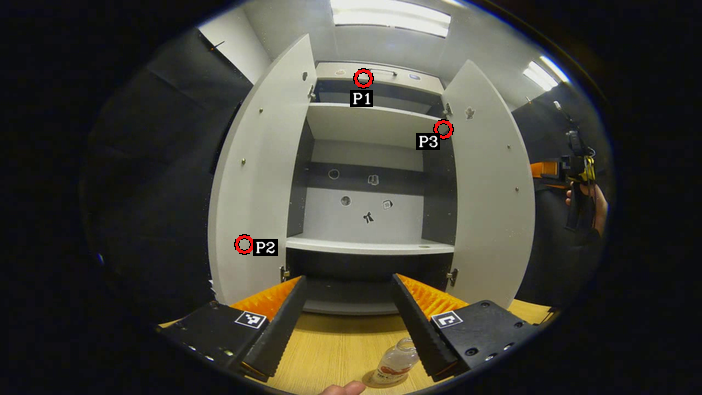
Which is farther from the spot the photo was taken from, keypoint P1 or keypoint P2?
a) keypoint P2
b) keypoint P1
b
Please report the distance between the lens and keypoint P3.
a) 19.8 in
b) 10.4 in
a
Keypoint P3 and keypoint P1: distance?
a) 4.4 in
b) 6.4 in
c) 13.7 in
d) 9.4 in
c
